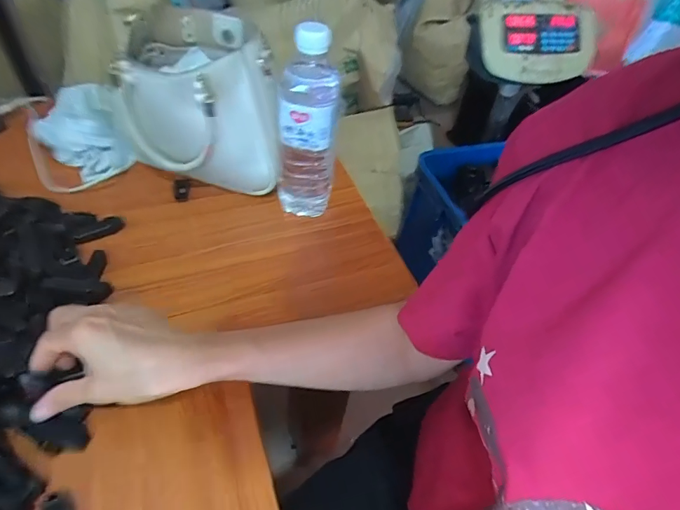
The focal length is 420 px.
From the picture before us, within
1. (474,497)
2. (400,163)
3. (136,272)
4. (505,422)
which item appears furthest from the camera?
(400,163)

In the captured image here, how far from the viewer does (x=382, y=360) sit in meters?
0.361

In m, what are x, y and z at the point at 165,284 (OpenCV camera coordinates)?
(-0.182, 0.030, 0.440)

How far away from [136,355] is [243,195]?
28.2 cm

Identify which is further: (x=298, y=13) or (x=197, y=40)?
(x=298, y=13)

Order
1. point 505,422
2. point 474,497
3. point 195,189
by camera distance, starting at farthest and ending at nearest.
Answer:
1. point 195,189
2. point 474,497
3. point 505,422

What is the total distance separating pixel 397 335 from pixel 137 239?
31.3cm

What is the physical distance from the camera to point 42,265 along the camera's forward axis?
412 millimetres

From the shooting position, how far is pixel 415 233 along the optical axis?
1006mm

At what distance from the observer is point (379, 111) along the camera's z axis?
42.85 inches

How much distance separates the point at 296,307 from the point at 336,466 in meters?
0.173

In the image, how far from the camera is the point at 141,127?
468mm

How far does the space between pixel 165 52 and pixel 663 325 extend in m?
0.565

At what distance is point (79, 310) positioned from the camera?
1.046ft

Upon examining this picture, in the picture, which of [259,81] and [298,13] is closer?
[259,81]

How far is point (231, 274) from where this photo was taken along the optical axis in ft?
1.502

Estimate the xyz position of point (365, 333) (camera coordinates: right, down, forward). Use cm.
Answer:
(2.2, 6.8, 36.3)

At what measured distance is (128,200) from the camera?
0.509 meters

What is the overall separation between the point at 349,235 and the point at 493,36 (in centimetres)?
58.6

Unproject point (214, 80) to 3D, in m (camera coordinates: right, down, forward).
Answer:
(-0.125, -0.173, 0.420)

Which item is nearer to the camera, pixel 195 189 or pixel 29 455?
pixel 29 455

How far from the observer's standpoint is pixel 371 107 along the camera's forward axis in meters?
1.148

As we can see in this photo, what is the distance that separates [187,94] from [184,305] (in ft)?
0.699
